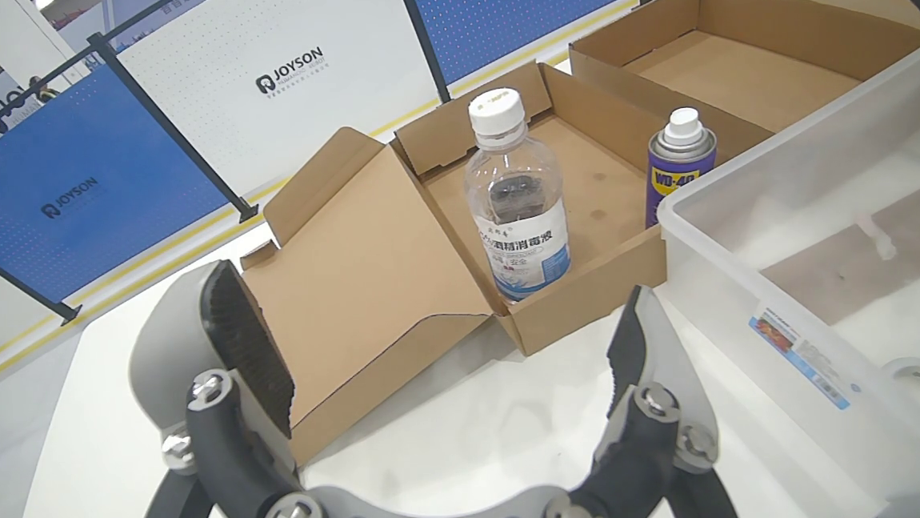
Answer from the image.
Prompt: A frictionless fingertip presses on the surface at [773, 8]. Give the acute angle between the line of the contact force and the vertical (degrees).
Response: 86°

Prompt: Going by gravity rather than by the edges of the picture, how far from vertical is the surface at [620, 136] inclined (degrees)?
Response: 5°

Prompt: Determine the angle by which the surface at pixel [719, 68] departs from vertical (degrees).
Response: 89°

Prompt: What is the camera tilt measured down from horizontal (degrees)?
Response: 46°

